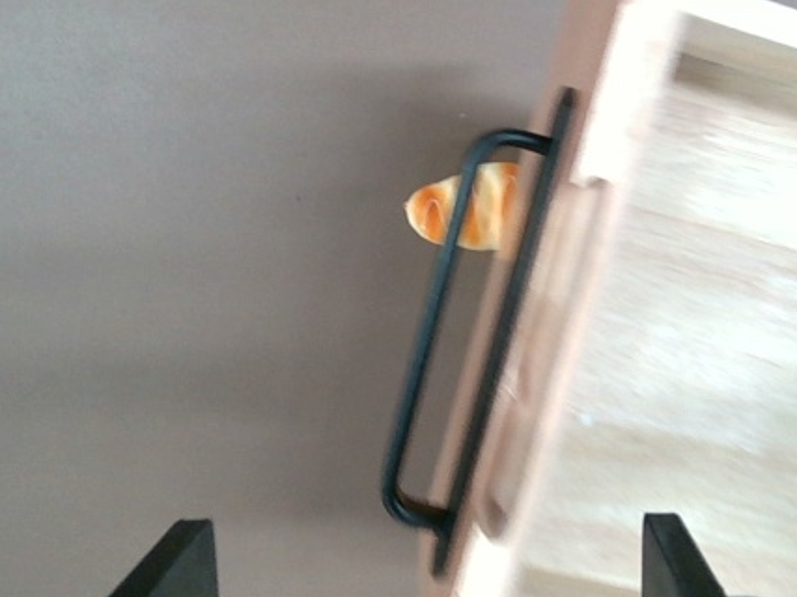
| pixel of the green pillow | not visible |
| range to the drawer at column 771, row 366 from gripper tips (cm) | 25.9 |
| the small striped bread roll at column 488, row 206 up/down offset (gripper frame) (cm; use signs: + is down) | -3.4 |
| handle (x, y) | column 437, row 293 |
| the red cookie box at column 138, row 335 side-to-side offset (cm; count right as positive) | not in the image |
